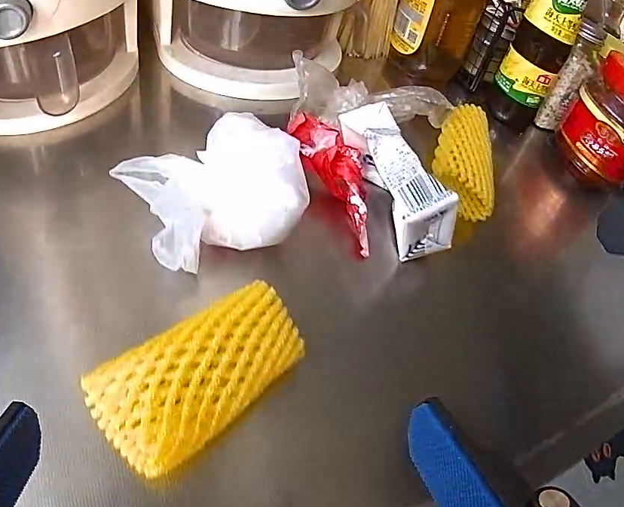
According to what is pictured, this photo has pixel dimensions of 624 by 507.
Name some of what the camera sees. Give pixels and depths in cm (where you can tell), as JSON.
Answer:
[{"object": "counter", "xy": [490, 333], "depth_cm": 24.7}, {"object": "plastic bag", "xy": [239, 188], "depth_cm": 20.9}, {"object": "foam net", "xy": [194, 374]}, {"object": "carton", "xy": [412, 188], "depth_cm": 22.3}]

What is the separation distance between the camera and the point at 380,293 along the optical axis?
245 mm

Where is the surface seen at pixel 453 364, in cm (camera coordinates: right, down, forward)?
(7.5, 5.6, 23.0)

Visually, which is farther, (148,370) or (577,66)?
(577,66)

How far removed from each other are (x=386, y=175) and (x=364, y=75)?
0.179 metres

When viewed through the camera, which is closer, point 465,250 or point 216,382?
point 216,382

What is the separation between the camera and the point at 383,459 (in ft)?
0.632

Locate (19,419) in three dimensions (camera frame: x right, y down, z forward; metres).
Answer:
(-0.066, 0.038, 0.086)

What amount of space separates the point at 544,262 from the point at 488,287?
2.46 inches

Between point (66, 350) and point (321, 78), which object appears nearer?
point (66, 350)

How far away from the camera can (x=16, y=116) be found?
0.816ft

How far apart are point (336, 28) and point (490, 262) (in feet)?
0.748

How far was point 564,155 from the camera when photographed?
36.7 centimetres

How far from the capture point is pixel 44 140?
0.850 ft

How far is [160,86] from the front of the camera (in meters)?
0.312

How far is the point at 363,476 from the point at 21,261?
0.200 metres

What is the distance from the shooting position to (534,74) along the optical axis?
13.39 inches

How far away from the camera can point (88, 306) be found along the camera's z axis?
7.95 inches
